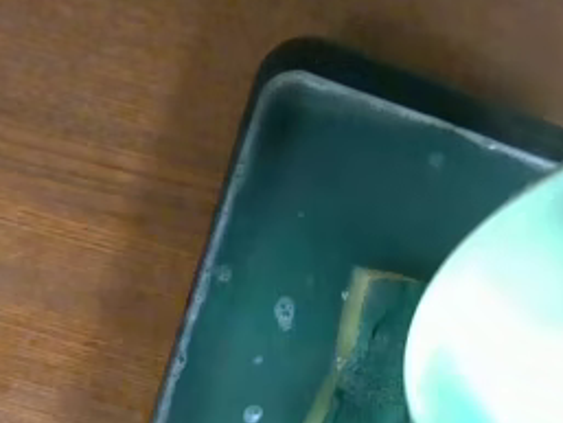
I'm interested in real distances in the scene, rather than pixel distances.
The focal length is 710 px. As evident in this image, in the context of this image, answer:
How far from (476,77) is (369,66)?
6.2 centimetres

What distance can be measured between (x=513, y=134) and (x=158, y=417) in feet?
0.71

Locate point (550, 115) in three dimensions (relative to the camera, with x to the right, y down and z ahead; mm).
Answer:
(137, -48, 379)

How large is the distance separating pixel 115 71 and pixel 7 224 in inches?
3.45

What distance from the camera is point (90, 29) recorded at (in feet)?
1.11

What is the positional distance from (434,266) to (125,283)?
14.9cm

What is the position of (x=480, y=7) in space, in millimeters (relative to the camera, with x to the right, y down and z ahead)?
(100, -102, 378)

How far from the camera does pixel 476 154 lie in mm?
359

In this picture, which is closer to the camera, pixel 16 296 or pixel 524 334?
pixel 524 334

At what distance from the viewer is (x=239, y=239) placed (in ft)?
1.10

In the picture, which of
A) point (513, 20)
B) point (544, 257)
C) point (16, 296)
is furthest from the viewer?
point (513, 20)

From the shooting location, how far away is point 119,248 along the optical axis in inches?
13.03

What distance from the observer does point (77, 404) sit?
32.1 cm

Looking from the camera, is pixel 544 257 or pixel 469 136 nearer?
pixel 544 257

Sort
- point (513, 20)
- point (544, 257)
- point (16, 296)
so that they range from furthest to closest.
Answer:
1. point (513, 20)
2. point (16, 296)
3. point (544, 257)

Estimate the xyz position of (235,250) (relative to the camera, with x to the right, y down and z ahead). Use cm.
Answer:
(-2.2, 1.9, 33.4)

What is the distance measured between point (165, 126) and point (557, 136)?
0.621 feet

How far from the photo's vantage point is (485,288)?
0.670 feet

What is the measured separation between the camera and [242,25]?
0.35 metres

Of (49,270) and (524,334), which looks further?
(49,270)

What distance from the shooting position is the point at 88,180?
13.03 inches

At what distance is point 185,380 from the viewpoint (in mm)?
324

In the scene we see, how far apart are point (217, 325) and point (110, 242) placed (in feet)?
0.21
